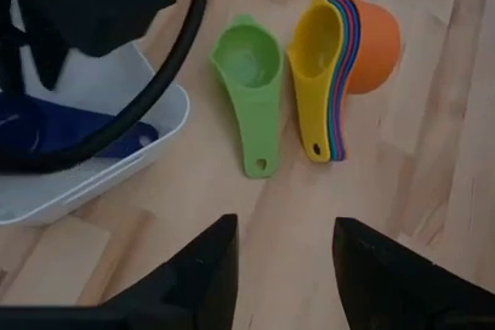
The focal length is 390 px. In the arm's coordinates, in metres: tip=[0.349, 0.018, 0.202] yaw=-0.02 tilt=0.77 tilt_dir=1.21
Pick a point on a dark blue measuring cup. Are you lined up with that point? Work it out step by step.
Dark blue measuring cup: pixel (24, 127)
Spot straight below the gripper: (185, 287)
Offset right in the image ≈ -0.121 m
Offset up in the image ≈ 0.099 m
Image right, in the arm's axes = (cos(yaw), sin(yaw)) = (cos(-0.02), sin(-0.02)) = (1.000, -0.020)
Image up, in the arm's axes = (-sin(yaw), cos(yaw)) = (0.020, 1.000)
Move = offset right × image right + offset up × image up = -0.121 × (1.000, -0.020) + 0.099 × (0.020, 1.000) = (-0.119, 0.101) m
New position = tip + move = (0.349, 0.018) + (-0.119, 0.101) = (0.230, 0.119) m
Distance to move = √((-0.119)² + 0.101²) = 0.156 m
Lined up (within 0.02 m)? 0.156 ≥ 0.02, so no
